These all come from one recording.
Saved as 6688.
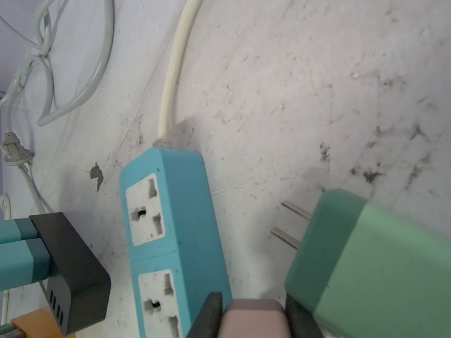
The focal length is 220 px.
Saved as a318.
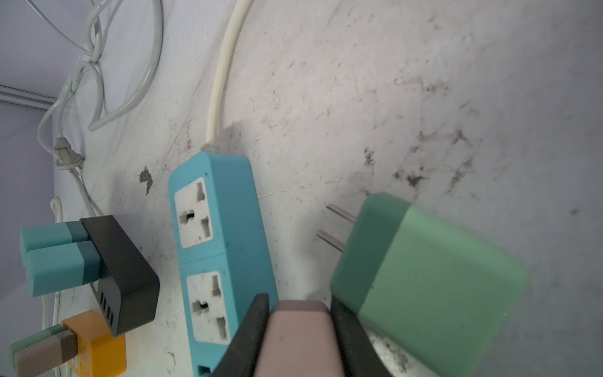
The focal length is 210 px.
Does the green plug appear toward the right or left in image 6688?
right
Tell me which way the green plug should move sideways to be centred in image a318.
left
